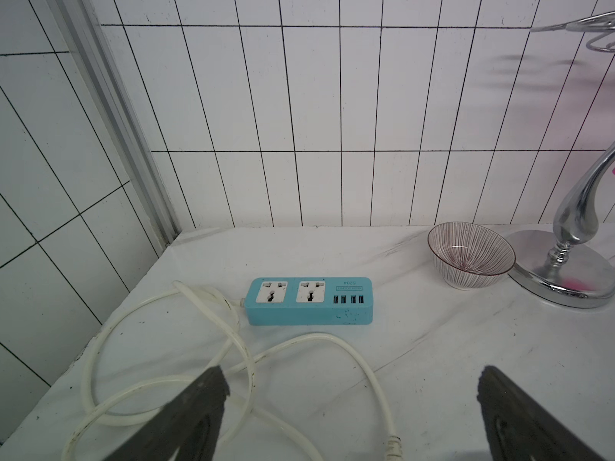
(1) Tell me the distance from the viewpoint to the spot at (540, 113). Roughly is fine.
Solution: Approx. 355 mm.
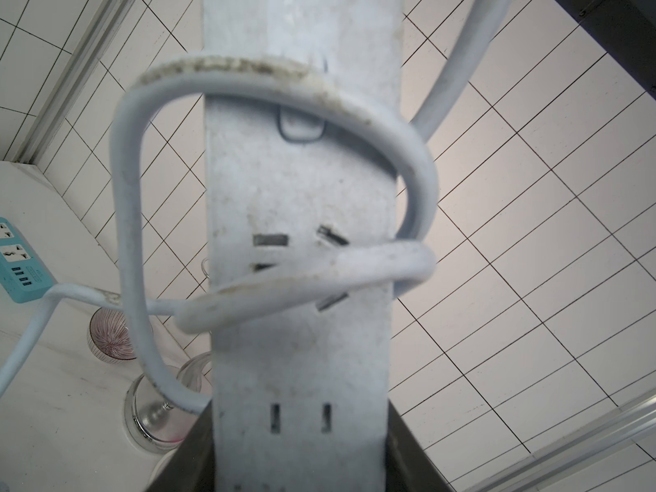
(2) Tell me the distance from the viewpoint to the spot at (25, 194). Roughly is fine.
Solution: Approx. 533 mm.
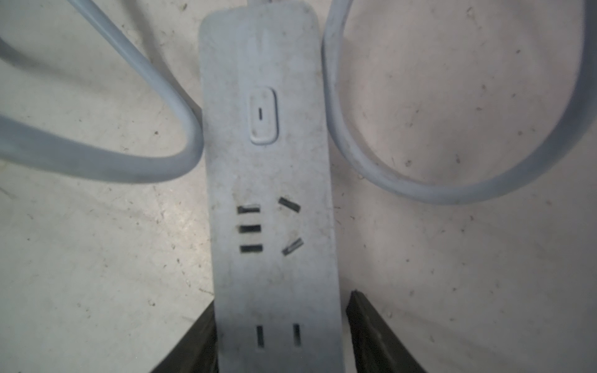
(3) Tell me the distance from the viewpoint to the spot at (375, 296). Roughly is fine.
Solution: Approx. 96 mm.
